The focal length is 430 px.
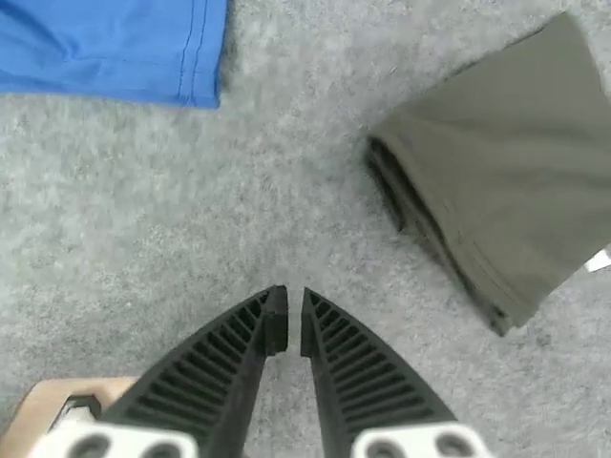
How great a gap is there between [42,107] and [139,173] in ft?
0.196

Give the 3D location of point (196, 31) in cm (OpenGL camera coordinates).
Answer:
(-6.7, 11.2, -24.3)

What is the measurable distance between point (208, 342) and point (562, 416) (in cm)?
32.0

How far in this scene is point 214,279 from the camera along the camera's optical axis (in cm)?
25.6

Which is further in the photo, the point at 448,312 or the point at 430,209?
the point at 448,312

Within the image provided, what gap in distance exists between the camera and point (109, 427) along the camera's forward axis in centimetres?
7.3

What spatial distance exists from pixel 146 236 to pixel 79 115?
74 mm

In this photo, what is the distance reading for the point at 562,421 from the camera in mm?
320

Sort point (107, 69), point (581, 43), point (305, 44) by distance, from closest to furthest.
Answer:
1. point (107, 69)
2. point (305, 44)
3. point (581, 43)

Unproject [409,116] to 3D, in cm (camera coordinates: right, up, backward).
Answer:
(5.5, 6.6, -25.4)

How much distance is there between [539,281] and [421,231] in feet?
0.274

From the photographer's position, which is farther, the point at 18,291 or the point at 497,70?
the point at 497,70

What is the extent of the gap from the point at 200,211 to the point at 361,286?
111 mm

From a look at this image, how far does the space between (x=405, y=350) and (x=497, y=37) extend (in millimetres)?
219

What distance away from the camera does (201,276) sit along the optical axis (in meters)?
0.254

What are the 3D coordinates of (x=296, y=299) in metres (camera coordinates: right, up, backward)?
(-0.012, -0.044, -0.269)

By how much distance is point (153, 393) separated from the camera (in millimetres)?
85

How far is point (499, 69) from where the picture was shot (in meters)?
0.279

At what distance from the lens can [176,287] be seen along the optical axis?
251mm

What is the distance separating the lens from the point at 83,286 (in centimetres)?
24.0

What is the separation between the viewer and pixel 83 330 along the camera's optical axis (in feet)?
0.792

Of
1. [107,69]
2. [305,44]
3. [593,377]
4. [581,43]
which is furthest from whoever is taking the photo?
[593,377]

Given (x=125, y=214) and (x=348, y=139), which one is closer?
(x=125, y=214)
